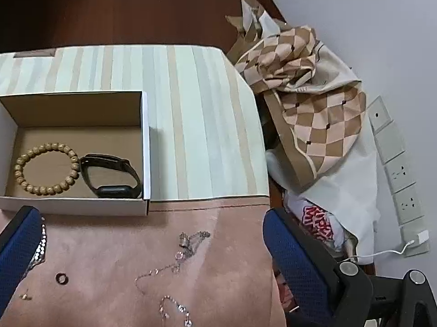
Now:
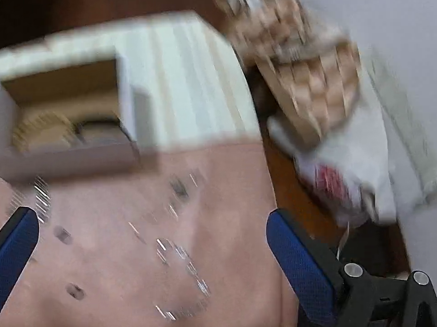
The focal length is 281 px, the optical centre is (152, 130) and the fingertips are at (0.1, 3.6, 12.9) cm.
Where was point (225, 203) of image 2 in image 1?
[228, 263]
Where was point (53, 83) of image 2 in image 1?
[61, 108]
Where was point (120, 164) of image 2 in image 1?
[127, 215]
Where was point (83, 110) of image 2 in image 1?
[92, 147]
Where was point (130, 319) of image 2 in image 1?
out of view
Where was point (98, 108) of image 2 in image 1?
[109, 147]
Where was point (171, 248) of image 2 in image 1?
[170, 303]
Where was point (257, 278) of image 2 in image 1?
out of view
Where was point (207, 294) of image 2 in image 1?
out of view
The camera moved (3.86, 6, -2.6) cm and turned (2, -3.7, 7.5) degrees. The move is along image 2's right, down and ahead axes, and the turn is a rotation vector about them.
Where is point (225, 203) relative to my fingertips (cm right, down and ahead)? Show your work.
Match in image 1: (228, 263)
Lens distortion: too large to triangulate
Depth by eye ≈ 28.1 cm
Right of the camera ≈ 7.7 cm
Down from the camera ≈ 7.6 cm
From the fingertips = (right, down, depth) - fingertips = (7.7, 7.6, 28.1) - (0.1, 3.6, 12.9) = (7.6, 4.0, 15.2) cm
Would the fingertips close on that exact spot? no
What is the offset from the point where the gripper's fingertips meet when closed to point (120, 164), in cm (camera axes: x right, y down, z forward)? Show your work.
Match in image 1: (127, 215)
Lens distortion: small
Corrected for the turn = (127, 215) rotated by (-2, 3.7, -7.5) degrees = (157, 227)
Parallax in y = 227 - 164 = 63 px
Pixels from centre = 227 - 130 = 97 px
Depth = (focal length · move down - pixels from centre · move ahead) / parallax = (281 · 6 - 97 · (-2.6)) / 63 = (1686 - (-252.2)) / 63 = 1938.2 / 63 = 30.8 cm
Right of the camera = (x - centre x) · depth / focal length = (120 - 152) · 30.8 / 281 = -3.5 cm
Down from the camera = (y - centre y) · depth / focal length = (164 - 130) · 30.8 / 281 = 3.7 cm
From the fingertips = (right, down, depth) - fingertips = (-3.5, 3.7, 30.8) - (0.1, 3.6, 12.9) = (-3.6, 0.1, 17.9) cm
Would the fingertips close on that exact spot? no
